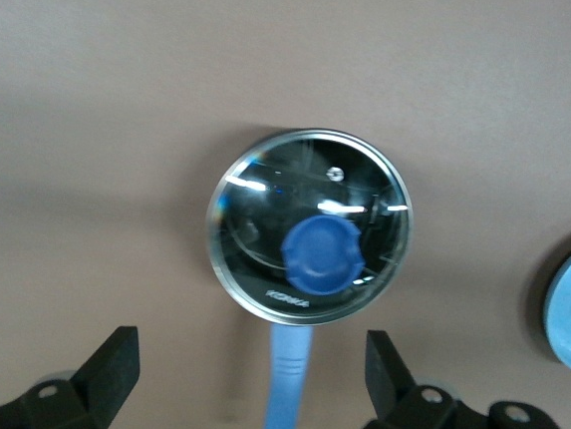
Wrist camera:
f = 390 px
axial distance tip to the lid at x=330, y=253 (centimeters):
12.1
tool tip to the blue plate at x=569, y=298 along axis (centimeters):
27.5
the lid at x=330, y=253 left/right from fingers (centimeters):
4.9 to the right
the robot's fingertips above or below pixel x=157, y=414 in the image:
above
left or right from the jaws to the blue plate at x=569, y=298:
right
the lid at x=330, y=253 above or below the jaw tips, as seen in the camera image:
above
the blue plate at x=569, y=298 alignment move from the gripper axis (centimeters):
34.9 to the right / 7.0 down
